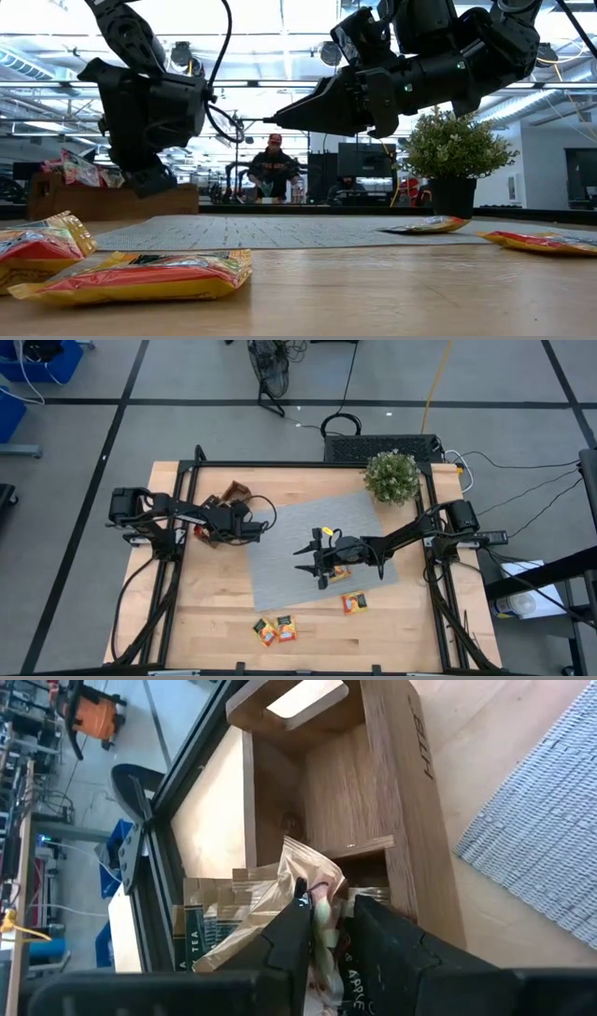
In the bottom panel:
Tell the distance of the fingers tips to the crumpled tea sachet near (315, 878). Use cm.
1.2 cm.
